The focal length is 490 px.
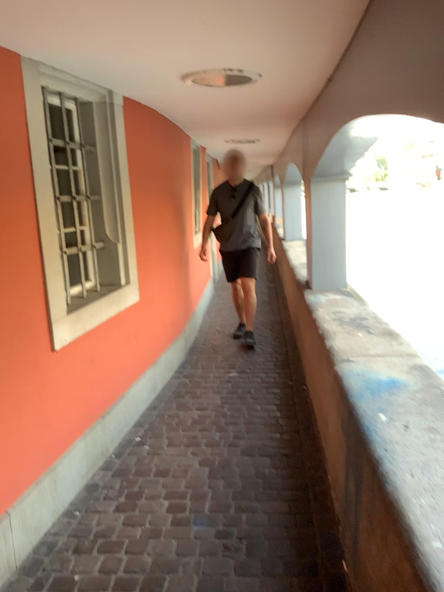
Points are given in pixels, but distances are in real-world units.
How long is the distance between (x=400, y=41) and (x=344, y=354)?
4.99 ft

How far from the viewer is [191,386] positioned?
11.9ft

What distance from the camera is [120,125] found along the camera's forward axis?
2.88m

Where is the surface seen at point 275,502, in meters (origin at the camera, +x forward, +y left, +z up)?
(2.27, -0.24, -0.95)

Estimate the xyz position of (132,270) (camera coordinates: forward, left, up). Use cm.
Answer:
(306, 56, 15)

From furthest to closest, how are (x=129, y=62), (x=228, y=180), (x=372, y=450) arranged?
(x=228, y=180)
(x=129, y=62)
(x=372, y=450)

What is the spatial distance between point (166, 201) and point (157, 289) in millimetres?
705

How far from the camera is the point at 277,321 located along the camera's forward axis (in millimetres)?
4926

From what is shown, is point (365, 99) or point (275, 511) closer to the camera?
point (365, 99)

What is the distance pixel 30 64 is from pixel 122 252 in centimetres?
119

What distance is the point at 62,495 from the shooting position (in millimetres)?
2285

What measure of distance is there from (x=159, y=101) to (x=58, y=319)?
1.53 meters

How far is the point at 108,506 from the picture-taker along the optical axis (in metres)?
2.30

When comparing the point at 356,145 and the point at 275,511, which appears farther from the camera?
the point at 356,145

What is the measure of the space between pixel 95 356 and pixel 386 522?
1775mm

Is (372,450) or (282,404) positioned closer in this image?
(372,450)

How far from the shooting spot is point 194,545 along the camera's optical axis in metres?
2.01

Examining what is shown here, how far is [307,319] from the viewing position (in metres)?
3.37

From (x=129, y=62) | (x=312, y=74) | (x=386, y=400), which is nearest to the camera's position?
(x=386, y=400)

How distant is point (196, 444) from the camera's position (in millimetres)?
2811

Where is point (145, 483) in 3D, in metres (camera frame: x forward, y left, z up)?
(2.46, 0.38, -0.94)

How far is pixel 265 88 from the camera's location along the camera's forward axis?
2592mm

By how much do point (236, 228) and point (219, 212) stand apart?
21 cm
